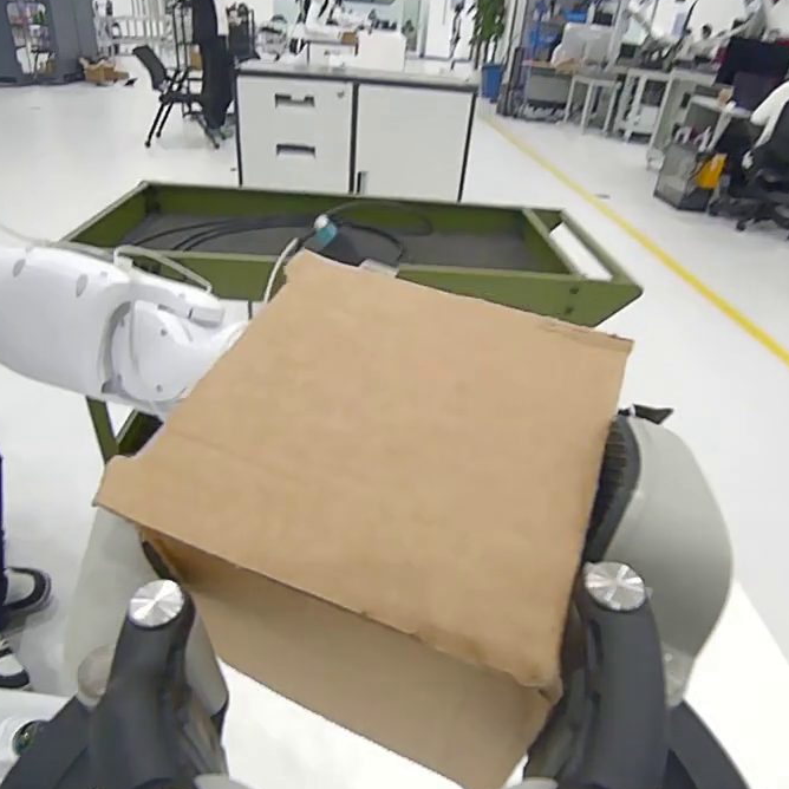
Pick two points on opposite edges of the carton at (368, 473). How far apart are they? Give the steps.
Real span ≈ 7.9 cm
Edge pixels: (199, 384), (573, 581)
Apparent span = √((573 − 199)² + (581 − 384)²) = 423 px
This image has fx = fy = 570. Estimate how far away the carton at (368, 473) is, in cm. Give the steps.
Depth = focal length × real span ÷ apparent span = 570 × 7.9 ÷ 423 = 10.6 cm
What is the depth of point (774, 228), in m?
3.86
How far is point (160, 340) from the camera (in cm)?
45.1
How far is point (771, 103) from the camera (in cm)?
346.3
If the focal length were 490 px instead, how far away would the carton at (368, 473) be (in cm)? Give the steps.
Depth = focal length × real span ÷ apparent span = 490 × 7.9 ÷ 423 = 9.2 cm
